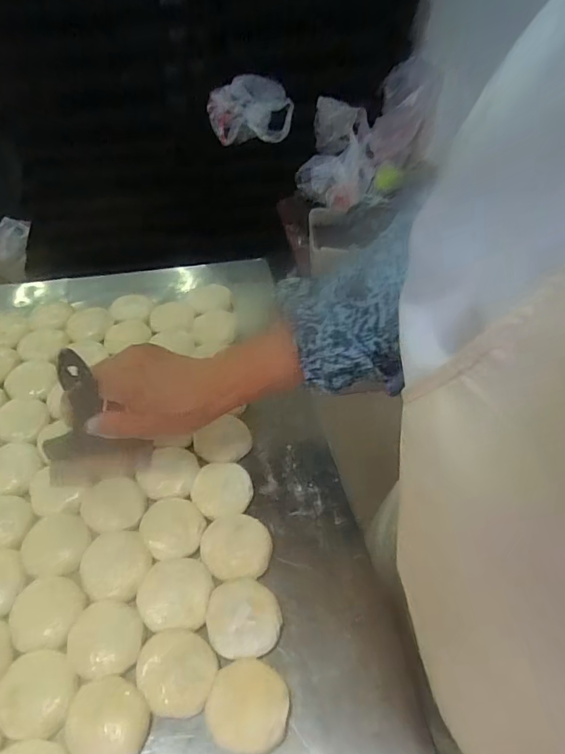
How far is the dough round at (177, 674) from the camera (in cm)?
38.9
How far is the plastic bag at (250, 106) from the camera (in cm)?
120.6
